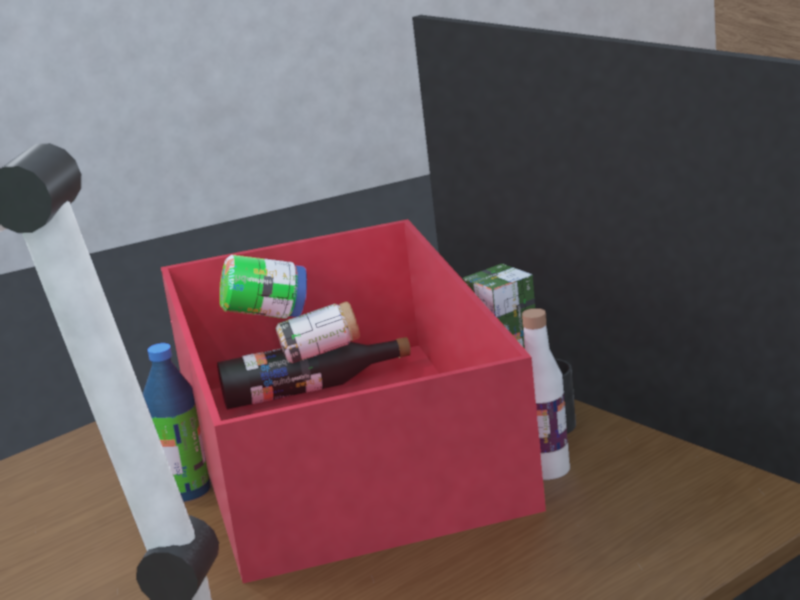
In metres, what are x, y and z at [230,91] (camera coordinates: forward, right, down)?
(5.353, -0.611, -0.751)

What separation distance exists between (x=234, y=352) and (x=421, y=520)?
1.999 feet

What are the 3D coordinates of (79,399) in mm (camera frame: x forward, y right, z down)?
(4161, -898, 279)

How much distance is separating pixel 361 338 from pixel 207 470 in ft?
1.445

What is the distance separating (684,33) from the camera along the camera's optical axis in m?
5.994

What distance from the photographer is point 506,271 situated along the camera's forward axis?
83.92 inches

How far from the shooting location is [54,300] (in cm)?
154.9

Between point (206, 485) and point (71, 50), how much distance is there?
3.331 meters

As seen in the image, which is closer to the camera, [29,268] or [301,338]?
[301,338]

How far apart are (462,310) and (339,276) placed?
0.333 m

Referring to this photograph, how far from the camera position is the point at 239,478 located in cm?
179.7

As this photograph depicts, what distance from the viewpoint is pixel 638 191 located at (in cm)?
228.4

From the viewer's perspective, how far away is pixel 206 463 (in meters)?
2.079

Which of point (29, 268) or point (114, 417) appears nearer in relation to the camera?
point (114, 417)

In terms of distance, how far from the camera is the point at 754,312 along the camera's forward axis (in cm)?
217.9

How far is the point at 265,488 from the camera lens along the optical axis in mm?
1810

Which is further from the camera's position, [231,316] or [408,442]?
[231,316]
